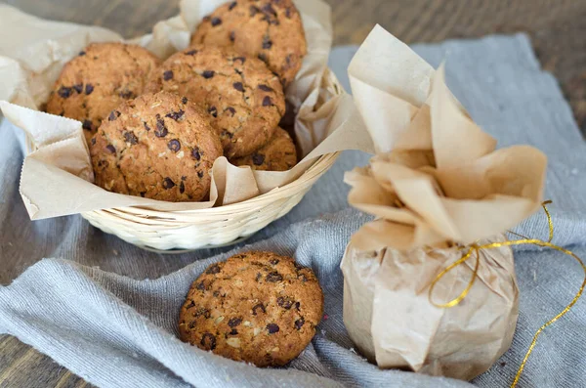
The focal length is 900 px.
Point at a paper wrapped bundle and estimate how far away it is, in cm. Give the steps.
Location: (432, 221)
Edge pixels: (408, 48), (449, 376)
Size in pixels = sqrt((449 - 408)^2 + (376 - 48)^2) = 331 px
Real size ≈ 16.8 cm
Depth = focal length * real size / size in pixels = 900 * 16.8 / 331 = 45.7 cm
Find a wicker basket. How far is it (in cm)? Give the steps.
Location: (213, 217)
Edge pixels: (90, 223), (336, 158)
Size in pixels = sqrt((336 - 90)^2 + (223 - 158)^2) = 254 px
Real size ≈ 15.2 cm
Depth = focal length * real size / size in pixels = 900 * 15.2 / 254 = 53.9 cm
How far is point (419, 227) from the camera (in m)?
0.434
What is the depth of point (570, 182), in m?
0.647
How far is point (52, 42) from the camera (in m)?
0.617
